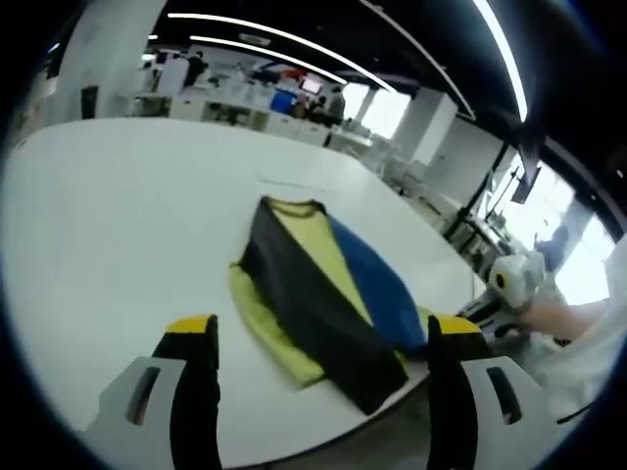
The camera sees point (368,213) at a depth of 663 millimetres.
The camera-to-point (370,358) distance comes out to 227 millimetres.
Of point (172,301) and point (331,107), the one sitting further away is point (331,107).
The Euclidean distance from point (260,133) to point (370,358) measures 1080 millimetres.
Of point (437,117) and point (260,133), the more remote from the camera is point (437,117).
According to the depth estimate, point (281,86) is 7250 millimetres from the camera.
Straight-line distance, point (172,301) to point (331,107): 5126 millimetres.
